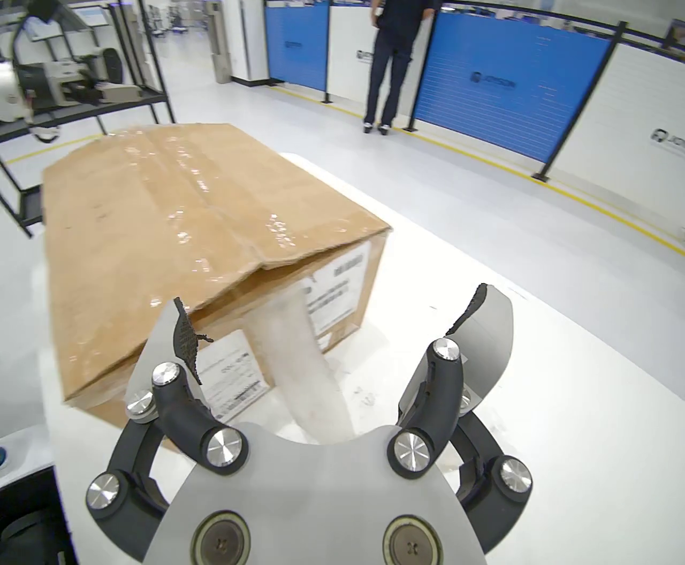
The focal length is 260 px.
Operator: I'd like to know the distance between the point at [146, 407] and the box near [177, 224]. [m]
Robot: 0.152 m
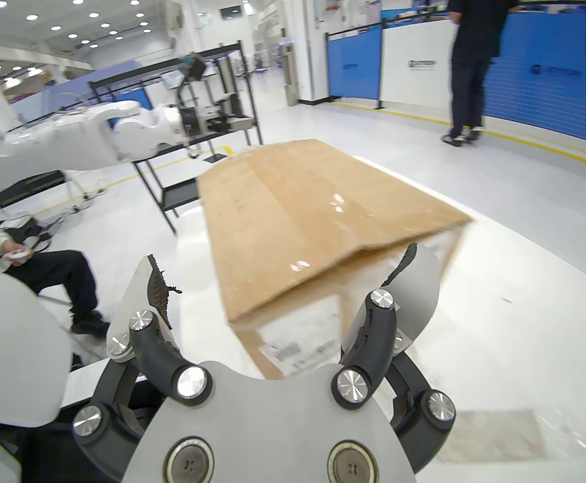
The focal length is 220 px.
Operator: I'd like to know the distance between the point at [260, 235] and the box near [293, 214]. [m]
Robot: 0.043 m
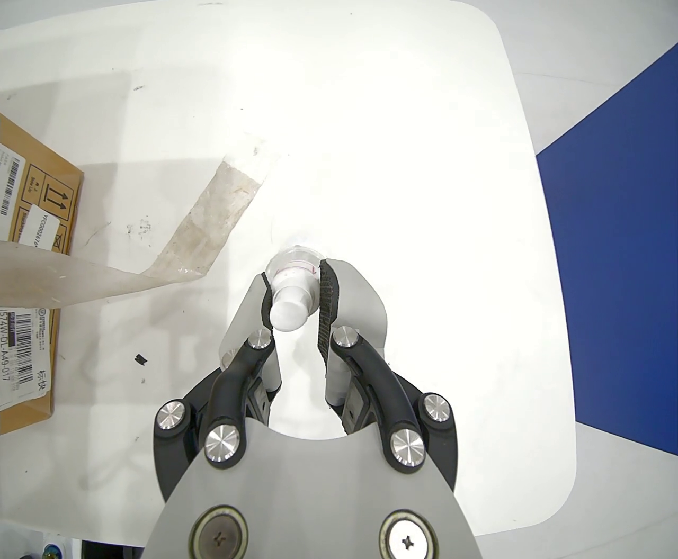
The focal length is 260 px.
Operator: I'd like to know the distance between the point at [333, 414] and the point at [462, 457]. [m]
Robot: 0.120 m
